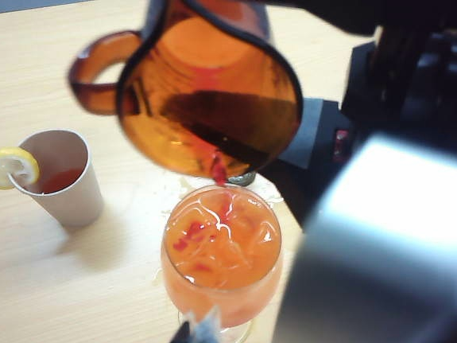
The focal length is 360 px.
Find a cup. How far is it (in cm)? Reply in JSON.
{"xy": [67, 190], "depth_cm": 32.8}
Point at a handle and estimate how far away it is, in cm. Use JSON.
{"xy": [111, 49], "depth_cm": 13.7}
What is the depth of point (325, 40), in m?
0.592
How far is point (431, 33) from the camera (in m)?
0.097
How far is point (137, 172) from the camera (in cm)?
44.8
